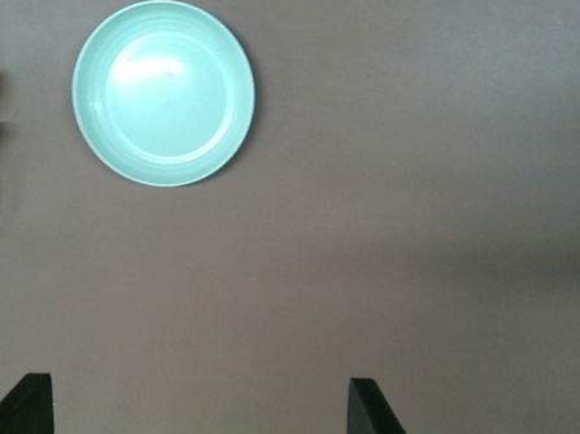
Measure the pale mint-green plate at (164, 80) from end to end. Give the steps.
Physical span ≈ 19.7 cm
Endpoints: (163, 0), (163, 185)
Apparent span = 185 - 0 = 185 px
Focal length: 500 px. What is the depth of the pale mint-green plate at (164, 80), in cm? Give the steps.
Distance from the camera = focal length × physical span / apparent span = 500 × 19.7 / 185 = 53.2 cm
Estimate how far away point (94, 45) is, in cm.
54.0
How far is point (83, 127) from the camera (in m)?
0.556
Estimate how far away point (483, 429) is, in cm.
63.9
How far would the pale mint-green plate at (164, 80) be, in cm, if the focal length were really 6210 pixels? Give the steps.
Distance from the camera = focal length × physical span / apparent span = 6210 × 19.7 / 185 = 661.3 cm
